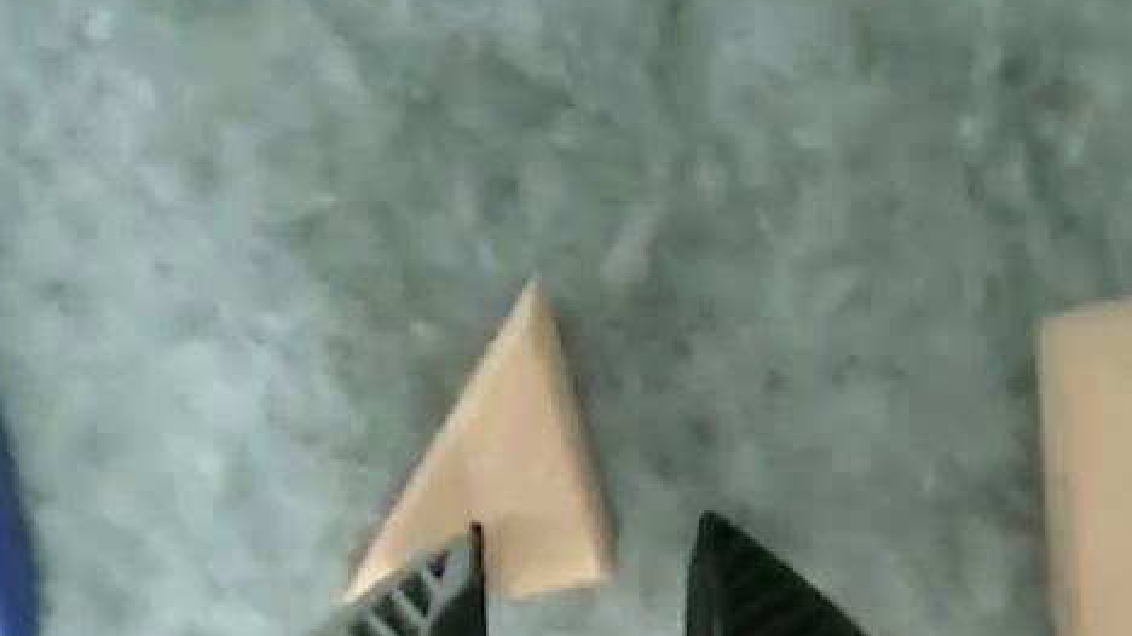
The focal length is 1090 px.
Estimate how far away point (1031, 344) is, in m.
0.115
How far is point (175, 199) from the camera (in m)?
0.119
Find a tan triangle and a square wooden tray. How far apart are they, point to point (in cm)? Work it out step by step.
Tan triangle: at (509, 465), depth: about 11.9 cm
Square wooden tray: at (1106, 484), depth: about 10.9 cm
Offset across the image: about 6.0 cm
Depth offset = 11.9 - 10.9 = 1.0 cm
Total distance = sqrt(offset across the image^2 + depth offset^2) = sqrt(6.0^2 + 1.0^2) = 6.1 cm
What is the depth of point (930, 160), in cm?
11.0
